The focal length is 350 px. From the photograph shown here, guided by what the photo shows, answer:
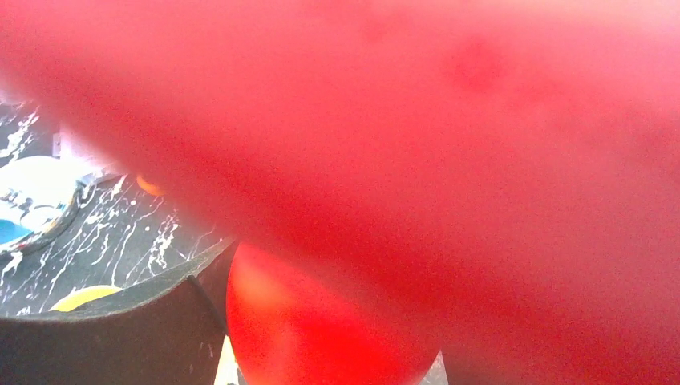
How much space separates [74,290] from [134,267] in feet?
0.24

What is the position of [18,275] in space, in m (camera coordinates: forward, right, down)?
(0.425, -0.399, 0.098)

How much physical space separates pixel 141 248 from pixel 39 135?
0.945 feet

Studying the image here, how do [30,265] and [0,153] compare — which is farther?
[0,153]

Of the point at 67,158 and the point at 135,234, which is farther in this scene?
the point at 67,158

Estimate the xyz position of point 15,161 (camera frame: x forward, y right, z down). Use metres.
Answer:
(0.511, -0.483, -0.051)

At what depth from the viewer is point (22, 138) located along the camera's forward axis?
20.92 inches

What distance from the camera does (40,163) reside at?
0.48 m

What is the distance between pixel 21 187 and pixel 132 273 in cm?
21.1

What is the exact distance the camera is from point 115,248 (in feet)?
1.42

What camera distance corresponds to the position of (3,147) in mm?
526

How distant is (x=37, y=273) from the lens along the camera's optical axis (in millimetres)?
424

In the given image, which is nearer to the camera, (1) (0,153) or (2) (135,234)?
(2) (135,234)

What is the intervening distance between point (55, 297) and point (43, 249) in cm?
7.3

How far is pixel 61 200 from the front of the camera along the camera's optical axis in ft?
1.49

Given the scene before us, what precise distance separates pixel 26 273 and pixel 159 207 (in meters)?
0.17

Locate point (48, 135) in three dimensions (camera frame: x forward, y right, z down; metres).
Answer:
(0.531, -0.452, -0.094)

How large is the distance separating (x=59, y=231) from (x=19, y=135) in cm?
21.1

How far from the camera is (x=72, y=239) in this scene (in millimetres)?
442

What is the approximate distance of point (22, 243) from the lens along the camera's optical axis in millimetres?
435

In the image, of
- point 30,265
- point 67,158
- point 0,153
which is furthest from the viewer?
point 0,153

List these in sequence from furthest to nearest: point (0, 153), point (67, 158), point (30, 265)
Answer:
1. point (0, 153)
2. point (67, 158)
3. point (30, 265)

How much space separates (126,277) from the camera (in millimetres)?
412
